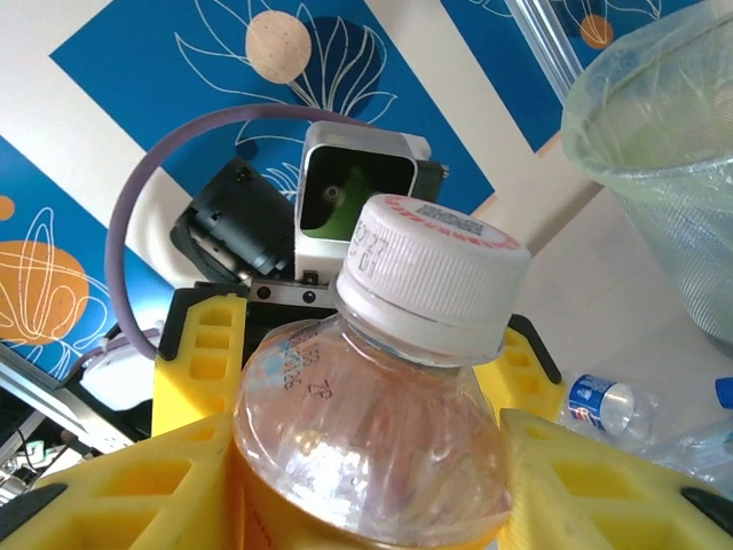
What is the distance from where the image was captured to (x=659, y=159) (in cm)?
51.3

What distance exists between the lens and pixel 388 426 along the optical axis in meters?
0.065

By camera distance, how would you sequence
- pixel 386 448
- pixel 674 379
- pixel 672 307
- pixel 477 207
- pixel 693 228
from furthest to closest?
1. pixel 477 207
2. pixel 672 307
3. pixel 674 379
4. pixel 693 228
5. pixel 386 448

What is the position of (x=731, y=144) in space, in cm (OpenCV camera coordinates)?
(41.1, -14.5, 49.9)

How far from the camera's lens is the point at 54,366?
2.280 ft

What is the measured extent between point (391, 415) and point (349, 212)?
12.9 centimetres

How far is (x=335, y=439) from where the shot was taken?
6.3 cm

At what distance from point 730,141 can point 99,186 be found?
814mm

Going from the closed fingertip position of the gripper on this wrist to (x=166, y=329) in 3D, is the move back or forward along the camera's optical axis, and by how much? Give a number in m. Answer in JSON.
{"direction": "forward", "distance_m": 0.054}

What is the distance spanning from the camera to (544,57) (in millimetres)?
808

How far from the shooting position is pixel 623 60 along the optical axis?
1.603ft

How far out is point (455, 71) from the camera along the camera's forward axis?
776mm

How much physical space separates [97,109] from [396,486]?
2.422 feet

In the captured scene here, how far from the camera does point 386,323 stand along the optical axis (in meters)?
0.067

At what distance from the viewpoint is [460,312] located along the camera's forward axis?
0.216 ft

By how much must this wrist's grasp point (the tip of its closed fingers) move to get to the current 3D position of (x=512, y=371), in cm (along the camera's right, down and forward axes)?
(5.2, 0.1, 6.9)

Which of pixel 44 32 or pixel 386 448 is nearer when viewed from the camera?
pixel 386 448

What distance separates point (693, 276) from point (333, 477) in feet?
1.573

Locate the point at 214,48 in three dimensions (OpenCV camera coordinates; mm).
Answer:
(-222, -335, 662)

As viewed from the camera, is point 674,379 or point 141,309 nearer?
point 674,379

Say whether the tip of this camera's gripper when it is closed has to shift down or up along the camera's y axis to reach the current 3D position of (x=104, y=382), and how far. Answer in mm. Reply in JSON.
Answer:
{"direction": "down", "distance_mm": 63}

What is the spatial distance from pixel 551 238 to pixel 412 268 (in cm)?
89.0

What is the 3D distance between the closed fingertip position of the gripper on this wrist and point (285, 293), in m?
0.115

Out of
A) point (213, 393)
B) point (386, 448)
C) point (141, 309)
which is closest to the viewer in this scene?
point (386, 448)

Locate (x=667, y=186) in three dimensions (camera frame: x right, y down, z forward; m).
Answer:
(0.234, -0.069, 0.344)

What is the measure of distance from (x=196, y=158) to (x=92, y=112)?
0.491 feet

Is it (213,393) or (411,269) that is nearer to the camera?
(411,269)
